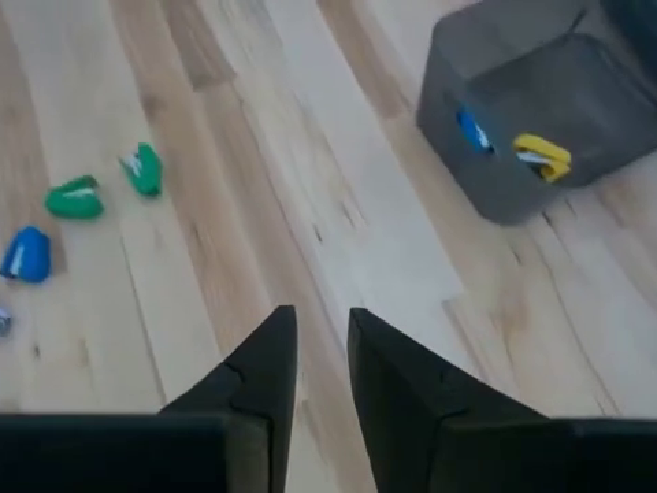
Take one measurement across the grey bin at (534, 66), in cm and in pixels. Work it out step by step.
True size ≈ 19.7 cm
Edges: (432, 146), (648, 31)
Apparent size = √((648 − 432)² + (146 − 31)²) = 245 px
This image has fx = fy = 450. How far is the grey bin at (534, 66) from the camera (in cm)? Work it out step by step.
Depth = focal length × true size / apparent size = 450 × 19.7 / 245 = 36.2 cm
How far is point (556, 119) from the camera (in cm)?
35.1
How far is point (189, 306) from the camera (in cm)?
31.7
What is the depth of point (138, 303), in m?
0.318
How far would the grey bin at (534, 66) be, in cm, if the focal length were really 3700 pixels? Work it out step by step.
Depth = focal length × true size / apparent size = 3700 × 19.7 / 245 = 297.5 cm
